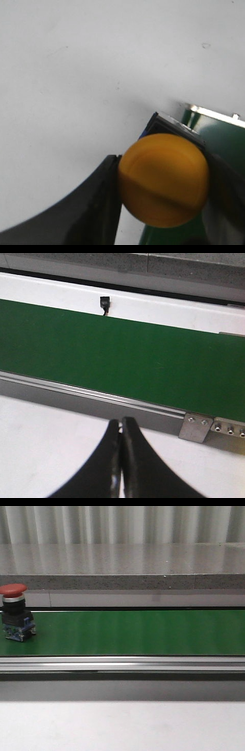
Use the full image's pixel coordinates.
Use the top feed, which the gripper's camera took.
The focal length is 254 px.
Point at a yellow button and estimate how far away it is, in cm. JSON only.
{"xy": [164, 172], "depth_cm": 10.7}
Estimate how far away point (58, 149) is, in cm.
28.4
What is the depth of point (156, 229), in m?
0.222
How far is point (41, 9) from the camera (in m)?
0.278
